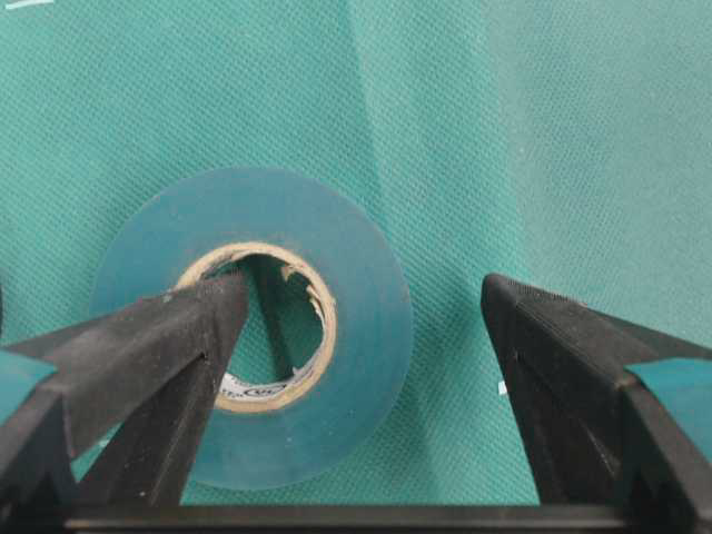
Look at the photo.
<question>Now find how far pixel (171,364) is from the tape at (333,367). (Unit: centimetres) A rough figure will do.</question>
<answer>About 4 cm.</answer>
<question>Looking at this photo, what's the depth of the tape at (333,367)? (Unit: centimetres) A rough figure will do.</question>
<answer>About 14 cm.</answer>
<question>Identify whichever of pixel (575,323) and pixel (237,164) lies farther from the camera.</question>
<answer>Pixel (237,164).</answer>
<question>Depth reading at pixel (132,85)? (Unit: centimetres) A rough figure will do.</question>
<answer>About 16 cm.</answer>
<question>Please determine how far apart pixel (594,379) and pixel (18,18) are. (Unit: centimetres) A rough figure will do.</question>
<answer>About 15 cm.</answer>
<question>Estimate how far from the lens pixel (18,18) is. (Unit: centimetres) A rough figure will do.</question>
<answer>About 16 cm.</answer>
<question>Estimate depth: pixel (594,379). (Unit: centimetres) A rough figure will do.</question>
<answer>About 9 cm.</answer>
